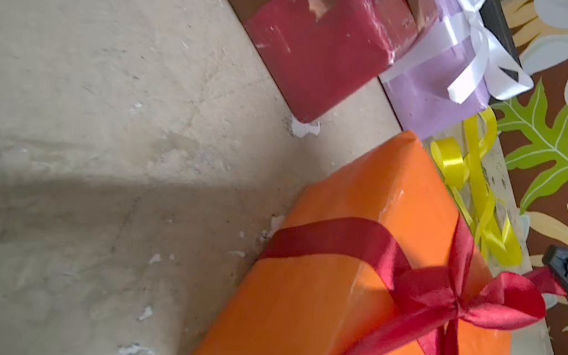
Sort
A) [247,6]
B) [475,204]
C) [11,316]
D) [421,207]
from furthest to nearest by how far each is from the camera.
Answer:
[475,204] > [247,6] > [421,207] > [11,316]

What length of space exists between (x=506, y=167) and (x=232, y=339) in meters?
0.713

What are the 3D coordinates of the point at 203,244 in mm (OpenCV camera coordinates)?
(-36, 29, 177)

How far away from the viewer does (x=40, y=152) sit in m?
0.143

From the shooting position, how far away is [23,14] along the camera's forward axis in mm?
152

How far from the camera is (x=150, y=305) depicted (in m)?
0.155

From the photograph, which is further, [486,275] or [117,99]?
[486,275]

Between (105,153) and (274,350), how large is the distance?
0.098 m

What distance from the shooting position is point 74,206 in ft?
0.480

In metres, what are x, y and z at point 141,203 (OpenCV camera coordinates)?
(-0.058, 0.010, 0.163)

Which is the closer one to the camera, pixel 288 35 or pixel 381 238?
pixel 381 238

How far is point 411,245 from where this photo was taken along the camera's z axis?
15.9 cm

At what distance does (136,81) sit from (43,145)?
0.156 feet

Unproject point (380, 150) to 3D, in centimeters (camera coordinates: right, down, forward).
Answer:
(5.4, -1.4, 20.0)

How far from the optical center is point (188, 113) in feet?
0.626

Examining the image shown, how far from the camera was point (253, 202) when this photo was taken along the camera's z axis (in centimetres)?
20.5

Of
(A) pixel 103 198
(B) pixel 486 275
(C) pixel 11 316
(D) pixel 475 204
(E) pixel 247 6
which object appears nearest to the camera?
(C) pixel 11 316

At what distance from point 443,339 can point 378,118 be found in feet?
0.703

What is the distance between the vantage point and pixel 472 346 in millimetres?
168

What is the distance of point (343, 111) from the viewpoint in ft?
0.957

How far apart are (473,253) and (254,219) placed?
12.3 cm

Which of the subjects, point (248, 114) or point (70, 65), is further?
point (248, 114)

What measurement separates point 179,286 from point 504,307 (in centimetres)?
15.0
